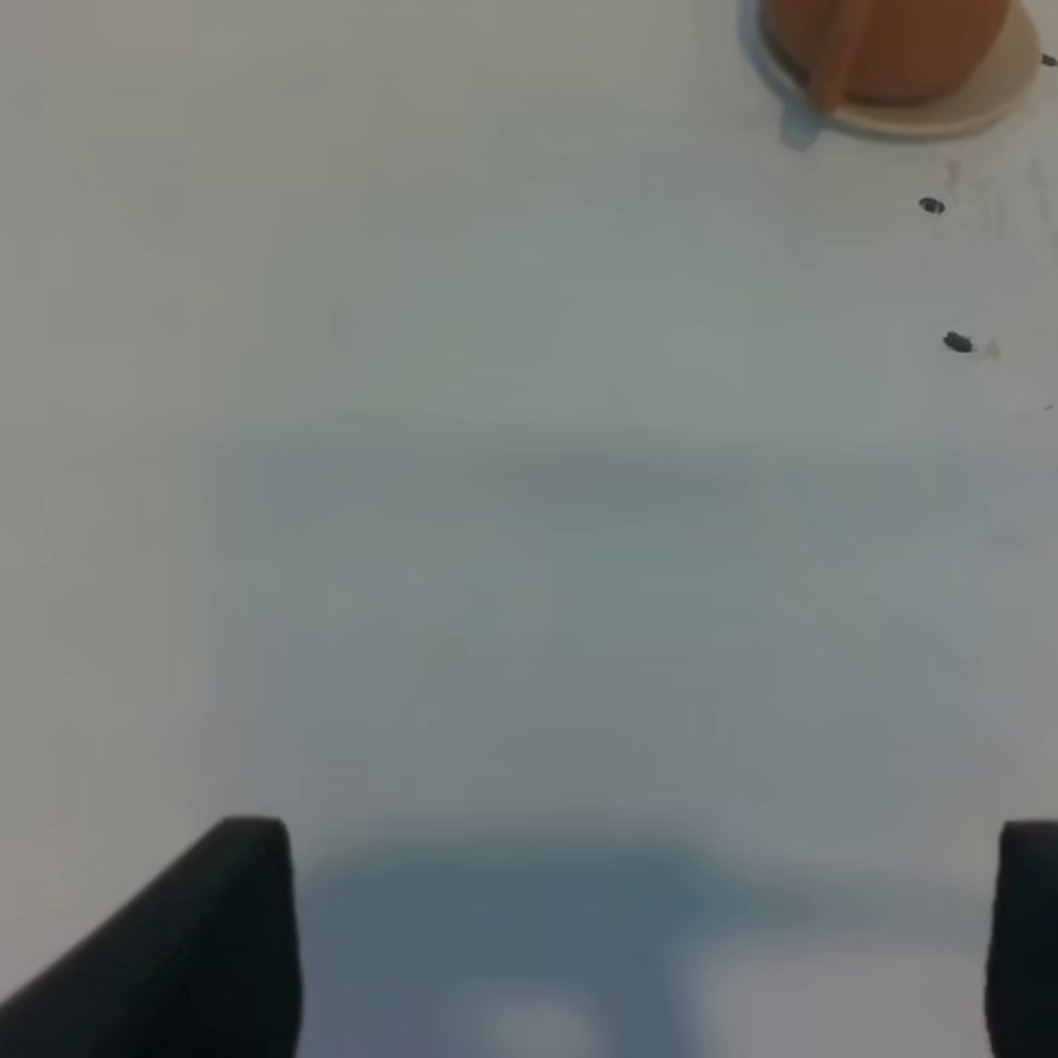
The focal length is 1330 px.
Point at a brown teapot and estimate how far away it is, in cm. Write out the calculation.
Location: (900, 54)
Edge pixels: (785, 57), (984, 57)
Size in pixels = 984 − 785 = 199 px
Real size ≈ 6.9 cm
Distance = focal length × real size ÷ size in pixels = 1330 × 6.9 ÷ 199 = 46.1 cm
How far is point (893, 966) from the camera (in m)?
0.32
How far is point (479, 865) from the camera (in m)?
0.33
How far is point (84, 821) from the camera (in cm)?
32.7
